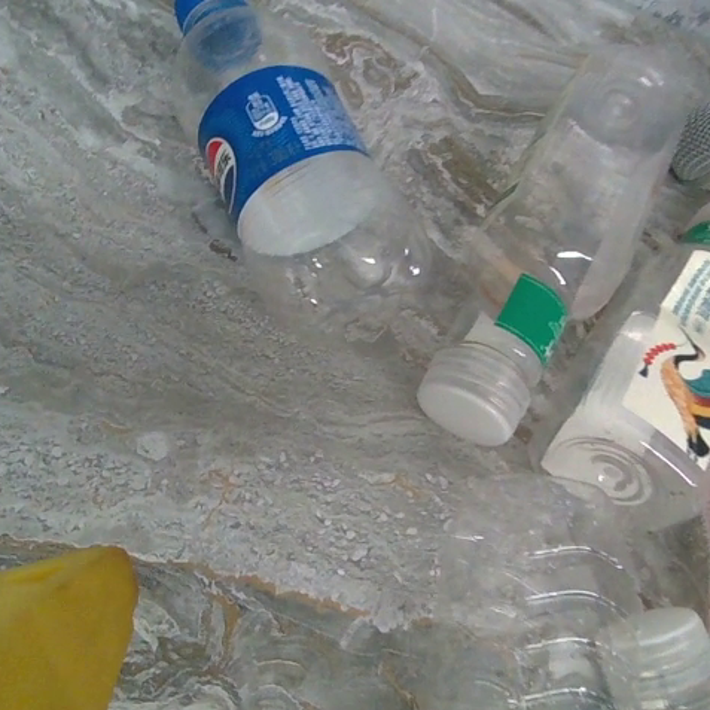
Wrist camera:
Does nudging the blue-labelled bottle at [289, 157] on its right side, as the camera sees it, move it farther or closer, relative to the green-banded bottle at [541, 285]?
farther
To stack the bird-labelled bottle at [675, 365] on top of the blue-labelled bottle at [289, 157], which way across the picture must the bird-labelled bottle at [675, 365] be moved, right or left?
left
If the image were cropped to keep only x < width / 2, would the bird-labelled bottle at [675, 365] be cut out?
yes
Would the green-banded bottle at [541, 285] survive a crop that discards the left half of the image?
yes
